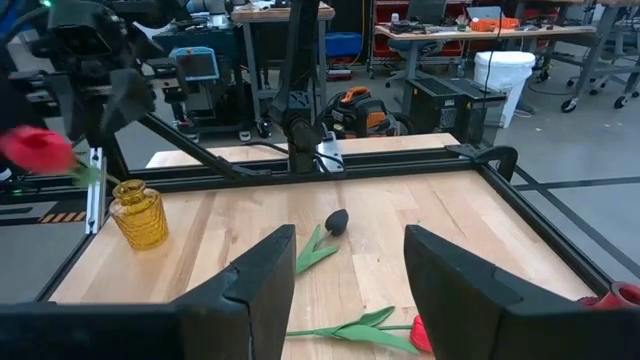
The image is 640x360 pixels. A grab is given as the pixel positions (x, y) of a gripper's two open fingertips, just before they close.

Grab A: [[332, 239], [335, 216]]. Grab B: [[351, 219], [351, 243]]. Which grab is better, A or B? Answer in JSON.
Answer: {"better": "A", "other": "slips"}

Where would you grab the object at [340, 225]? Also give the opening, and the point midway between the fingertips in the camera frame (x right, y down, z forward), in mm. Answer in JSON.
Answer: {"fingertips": [[322, 219], [356, 232]], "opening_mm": 65, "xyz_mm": [29, 74, 533]}

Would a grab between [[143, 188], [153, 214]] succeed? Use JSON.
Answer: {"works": true}

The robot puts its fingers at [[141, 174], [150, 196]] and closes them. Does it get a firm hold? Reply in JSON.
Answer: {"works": false, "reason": "finger_hits_object"}

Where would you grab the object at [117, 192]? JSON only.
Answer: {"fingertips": [[107, 205], [166, 198]]}

